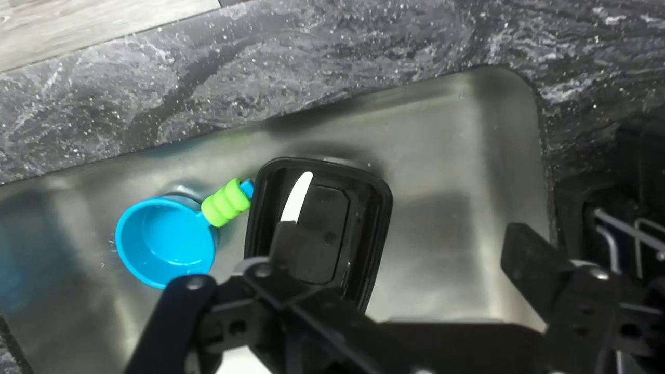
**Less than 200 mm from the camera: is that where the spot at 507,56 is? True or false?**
False

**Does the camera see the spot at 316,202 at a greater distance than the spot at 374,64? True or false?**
True

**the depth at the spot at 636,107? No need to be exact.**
Roughly 282 mm from the viewpoint.

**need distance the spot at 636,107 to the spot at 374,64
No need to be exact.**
About 196 mm.

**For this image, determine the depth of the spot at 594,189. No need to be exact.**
The spot at 594,189 sits about 258 mm away.

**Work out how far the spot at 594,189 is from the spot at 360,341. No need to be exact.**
I'd say 250 mm.

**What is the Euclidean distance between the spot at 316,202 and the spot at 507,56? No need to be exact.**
Roughly 256 mm in a straight line.

